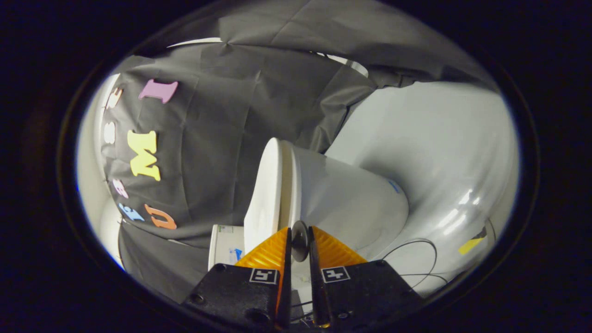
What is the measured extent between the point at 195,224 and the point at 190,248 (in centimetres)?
38.1

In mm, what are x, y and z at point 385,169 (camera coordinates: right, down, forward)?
(335, 1, 519)

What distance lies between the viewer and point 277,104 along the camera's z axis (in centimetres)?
81.5

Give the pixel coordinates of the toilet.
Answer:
(351, 203)

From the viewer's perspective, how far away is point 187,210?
904mm

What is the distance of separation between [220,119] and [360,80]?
0.89 metres

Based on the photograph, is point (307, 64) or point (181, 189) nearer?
point (307, 64)

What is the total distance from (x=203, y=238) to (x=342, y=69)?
1902 mm

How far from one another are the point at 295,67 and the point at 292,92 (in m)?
0.19

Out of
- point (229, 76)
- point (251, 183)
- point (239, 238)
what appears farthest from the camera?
point (251, 183)

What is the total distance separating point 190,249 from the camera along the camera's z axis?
916mm

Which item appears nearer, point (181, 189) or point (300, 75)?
point (300, 75)

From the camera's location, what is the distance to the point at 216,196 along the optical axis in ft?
3.19

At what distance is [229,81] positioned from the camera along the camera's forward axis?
65.4cm

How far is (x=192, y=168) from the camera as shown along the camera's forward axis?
814mm

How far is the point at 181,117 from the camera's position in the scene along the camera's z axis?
64.4cm

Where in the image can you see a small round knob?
(300, 238)

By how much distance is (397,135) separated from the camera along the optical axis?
49.4 centimetres

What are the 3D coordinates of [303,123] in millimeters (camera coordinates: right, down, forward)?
(19, -339, 926)
